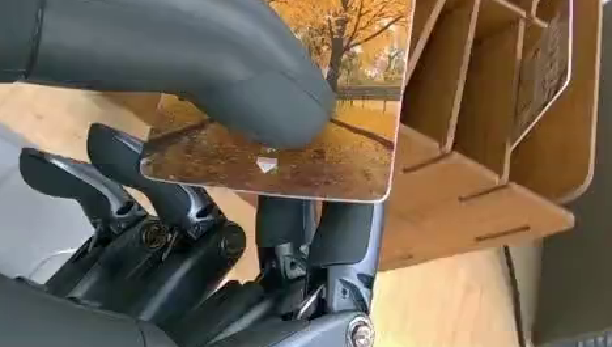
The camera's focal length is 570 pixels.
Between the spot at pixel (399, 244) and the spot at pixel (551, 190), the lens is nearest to the spot at pixel (551, 190).
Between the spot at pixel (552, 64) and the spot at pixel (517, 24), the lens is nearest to the spot at pixel (552, 64).
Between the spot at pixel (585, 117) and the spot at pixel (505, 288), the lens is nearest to the spot at pixel (585, 117).
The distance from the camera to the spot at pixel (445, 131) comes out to 22 cm.
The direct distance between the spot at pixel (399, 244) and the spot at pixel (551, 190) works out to 7 cm.
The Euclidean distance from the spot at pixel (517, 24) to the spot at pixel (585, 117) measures 7 cm.
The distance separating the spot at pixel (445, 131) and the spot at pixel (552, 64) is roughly 5 cm.
